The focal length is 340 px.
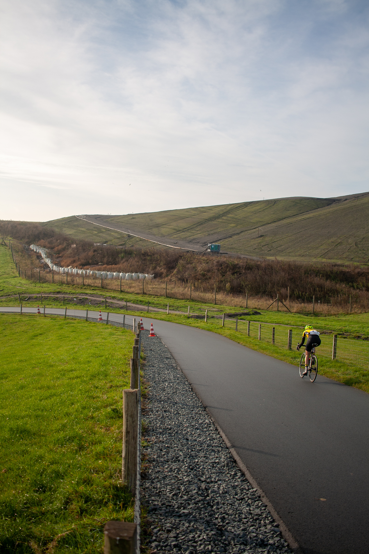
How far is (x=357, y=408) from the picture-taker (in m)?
8.49

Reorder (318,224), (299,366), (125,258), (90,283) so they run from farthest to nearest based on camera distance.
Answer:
(318,224)
(125,258)
(90,283)
(299,366)

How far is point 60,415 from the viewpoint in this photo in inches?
283

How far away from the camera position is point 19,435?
6.25m

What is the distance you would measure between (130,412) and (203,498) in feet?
5.59

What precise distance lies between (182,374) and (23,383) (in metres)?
4.85

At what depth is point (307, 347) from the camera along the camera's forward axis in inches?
423

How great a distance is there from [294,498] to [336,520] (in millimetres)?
574

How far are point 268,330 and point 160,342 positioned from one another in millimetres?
8235

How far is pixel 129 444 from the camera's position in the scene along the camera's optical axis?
418cm

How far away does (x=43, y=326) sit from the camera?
74.3ft

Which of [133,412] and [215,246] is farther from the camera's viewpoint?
[215,246]

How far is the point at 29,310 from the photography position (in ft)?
104

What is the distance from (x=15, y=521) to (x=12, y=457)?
5.39 feet

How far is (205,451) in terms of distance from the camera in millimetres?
6012

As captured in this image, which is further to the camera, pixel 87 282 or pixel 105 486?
pixel 87 282

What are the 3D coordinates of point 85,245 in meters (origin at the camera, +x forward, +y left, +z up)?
(72.31, 20.75, 6.66)

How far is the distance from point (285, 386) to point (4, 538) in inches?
321

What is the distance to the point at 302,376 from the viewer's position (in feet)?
36.3

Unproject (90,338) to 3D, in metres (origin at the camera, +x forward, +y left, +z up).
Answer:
(17.64, 4.79, -3.14)

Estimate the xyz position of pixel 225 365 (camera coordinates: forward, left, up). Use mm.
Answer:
(12852, -1534, -3306)

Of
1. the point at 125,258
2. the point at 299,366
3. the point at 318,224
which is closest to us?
the point at 299,366

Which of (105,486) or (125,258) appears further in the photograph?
(125,258)
